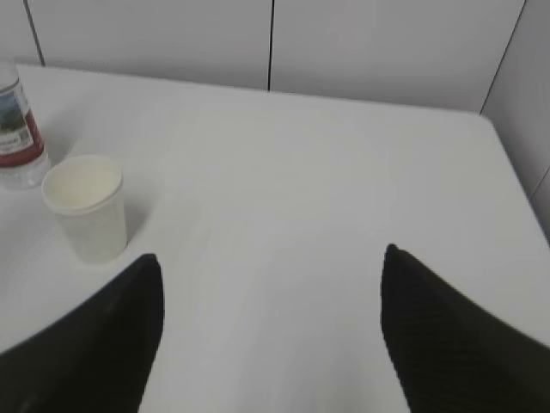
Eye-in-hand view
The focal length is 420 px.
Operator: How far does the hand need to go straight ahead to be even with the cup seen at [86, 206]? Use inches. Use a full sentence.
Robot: The along-axis distance from the fingertips to the cup seen at [86, 206] works out to 9.1 in.
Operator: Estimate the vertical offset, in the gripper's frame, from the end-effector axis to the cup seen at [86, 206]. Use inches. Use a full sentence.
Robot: The up/down move of the end effector in its own frame that lines it up with the cup seen at [86, 206] is 3.6 in down.
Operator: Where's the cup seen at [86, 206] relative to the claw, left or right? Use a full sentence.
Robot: Compared with the jaws, the cup seen at [86, 206] is off to the left.
